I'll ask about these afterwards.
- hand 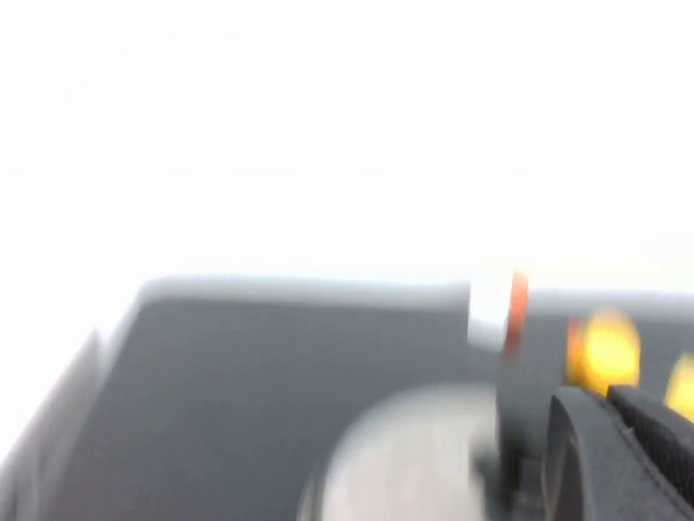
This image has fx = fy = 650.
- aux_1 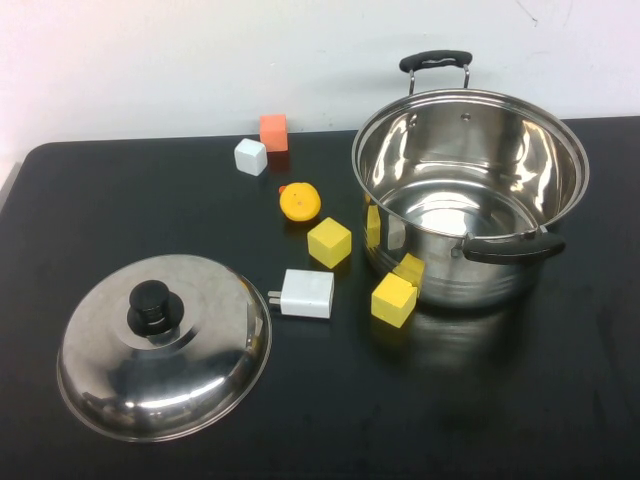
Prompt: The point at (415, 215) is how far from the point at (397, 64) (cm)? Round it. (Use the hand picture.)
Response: 15

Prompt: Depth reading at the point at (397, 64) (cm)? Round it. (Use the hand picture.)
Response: 63

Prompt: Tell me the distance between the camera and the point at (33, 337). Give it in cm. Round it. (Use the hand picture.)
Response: 66

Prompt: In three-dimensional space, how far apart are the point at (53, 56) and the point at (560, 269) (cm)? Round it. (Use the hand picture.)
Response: 56

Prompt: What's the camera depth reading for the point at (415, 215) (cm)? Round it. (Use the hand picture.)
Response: 69

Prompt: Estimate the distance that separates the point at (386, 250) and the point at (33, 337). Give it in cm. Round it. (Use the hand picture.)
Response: 37

